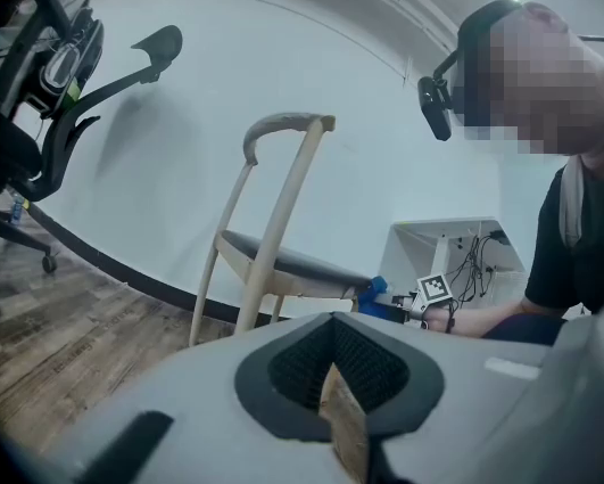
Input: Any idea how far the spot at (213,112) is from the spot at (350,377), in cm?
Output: Around 107.9 cm
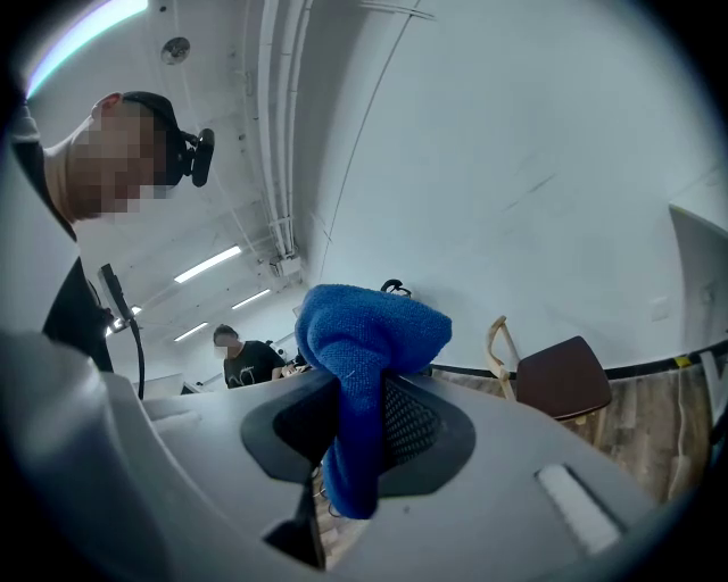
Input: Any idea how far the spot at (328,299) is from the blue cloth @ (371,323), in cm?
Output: Around 2.9 cm
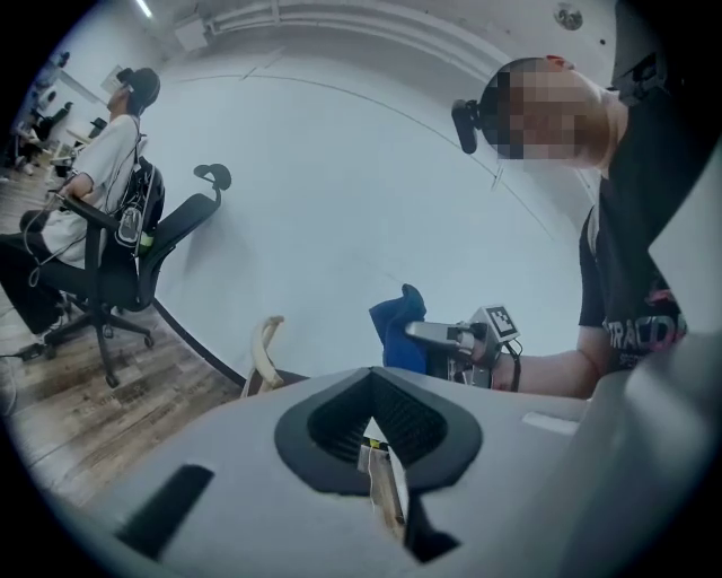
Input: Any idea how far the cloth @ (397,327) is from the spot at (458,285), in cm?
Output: Around 90.3 cm
